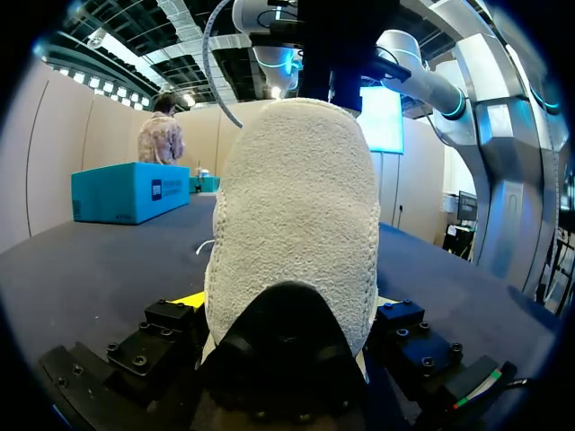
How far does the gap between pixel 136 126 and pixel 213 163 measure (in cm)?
128.3

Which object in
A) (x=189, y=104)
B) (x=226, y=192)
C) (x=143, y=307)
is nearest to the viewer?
(x=226, y=192)

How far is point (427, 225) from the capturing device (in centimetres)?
218.8

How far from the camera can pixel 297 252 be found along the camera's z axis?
5.5cm

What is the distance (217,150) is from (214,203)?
71.70 inches

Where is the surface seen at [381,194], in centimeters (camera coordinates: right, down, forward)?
(120.1, -32.0, 216.8)

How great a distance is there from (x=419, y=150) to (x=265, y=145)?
2.77 m

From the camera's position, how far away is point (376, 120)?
1.37 m

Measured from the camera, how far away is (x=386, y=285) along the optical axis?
0.580ft

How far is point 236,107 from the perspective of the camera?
2.10m

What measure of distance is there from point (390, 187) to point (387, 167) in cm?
25.4

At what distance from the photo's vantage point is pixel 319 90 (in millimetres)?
116

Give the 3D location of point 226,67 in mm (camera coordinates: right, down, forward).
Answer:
(-1390, -3584, 3253)

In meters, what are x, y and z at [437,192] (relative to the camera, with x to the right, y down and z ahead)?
(2.157, -0.389, 2.063)

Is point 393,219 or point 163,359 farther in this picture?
point 393,219

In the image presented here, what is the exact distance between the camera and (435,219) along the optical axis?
215.3cm

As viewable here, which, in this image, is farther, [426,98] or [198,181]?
[198,181]

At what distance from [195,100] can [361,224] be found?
5677 mm

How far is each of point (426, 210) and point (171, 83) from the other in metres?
6.02

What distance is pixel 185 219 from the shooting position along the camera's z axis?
41.8cm

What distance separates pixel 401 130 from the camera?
126.9cm

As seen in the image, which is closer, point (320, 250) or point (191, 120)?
point (320, 250)

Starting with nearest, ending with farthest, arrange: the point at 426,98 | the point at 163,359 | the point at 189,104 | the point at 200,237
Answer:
the point at 163,359 < the point at 200,237 < the point at 426,98 < the point at 189,104
